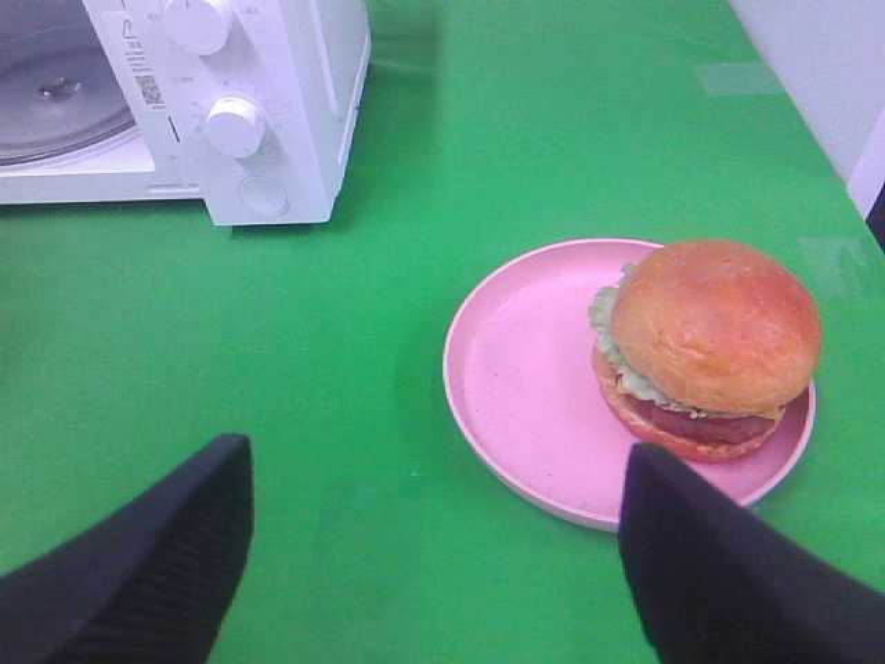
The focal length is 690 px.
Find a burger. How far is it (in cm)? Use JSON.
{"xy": [708, 346], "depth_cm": 33.5}
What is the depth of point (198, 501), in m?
0.089
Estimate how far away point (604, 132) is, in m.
0.614
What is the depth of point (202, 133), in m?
0.472
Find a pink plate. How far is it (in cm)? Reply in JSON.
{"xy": [534, 374], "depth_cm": 43.4}
